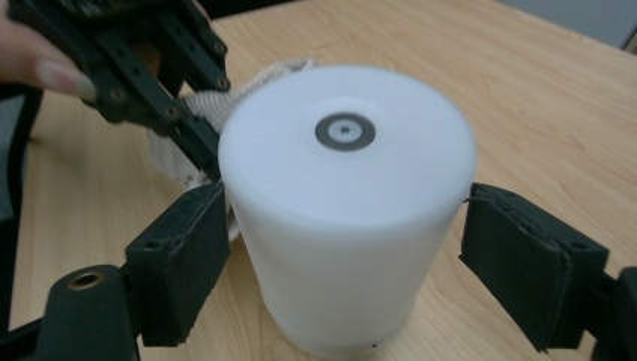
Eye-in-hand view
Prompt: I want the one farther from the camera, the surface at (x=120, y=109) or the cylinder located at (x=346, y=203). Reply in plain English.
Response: Between the surface at (x=120, y=109) and the cylinder located at (x=346, y=203), the greater distance from the camera belongs to the surface at (x=120, y=109).

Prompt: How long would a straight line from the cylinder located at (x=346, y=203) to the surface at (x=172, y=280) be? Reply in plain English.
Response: In the real scene, the cylinder located at (x=346, y=203) and the surface at (x=172, y=280) are separated by 4.5cm, point to point.

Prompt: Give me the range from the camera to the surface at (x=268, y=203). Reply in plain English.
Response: From the viewpoint of this photo, the surface at (x=268, y=203) is 8.9cm away.

